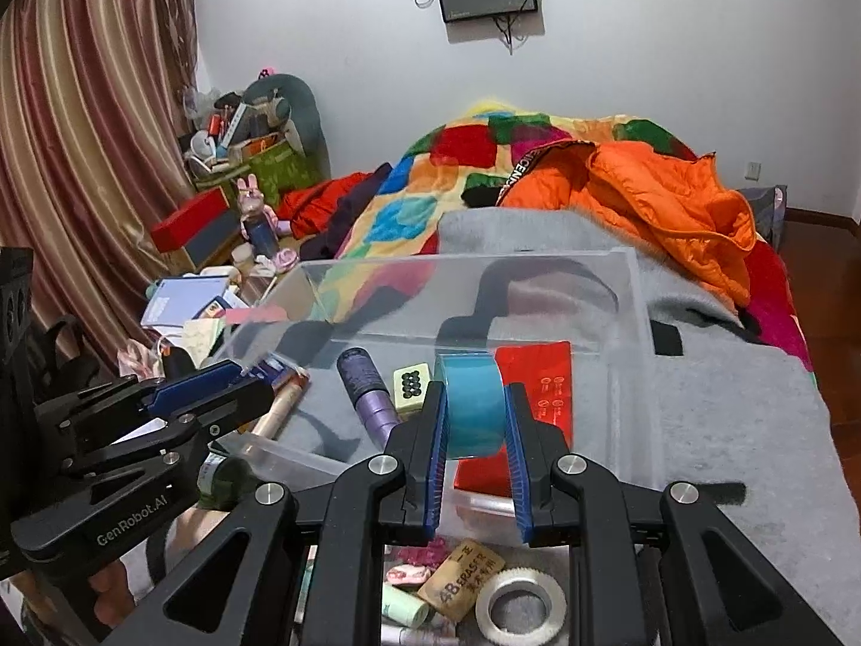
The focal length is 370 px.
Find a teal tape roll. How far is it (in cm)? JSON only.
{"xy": [472, 409], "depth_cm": 11.2}
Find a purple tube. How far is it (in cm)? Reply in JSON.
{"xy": [369, 391], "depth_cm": 22.4}
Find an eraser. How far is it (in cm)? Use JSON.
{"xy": [462, 578], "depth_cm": 13.4}
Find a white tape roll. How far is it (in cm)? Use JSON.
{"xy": [520, 603], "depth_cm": 13.0}
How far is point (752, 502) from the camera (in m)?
0.133
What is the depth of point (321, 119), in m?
1.659
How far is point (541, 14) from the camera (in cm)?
117.4
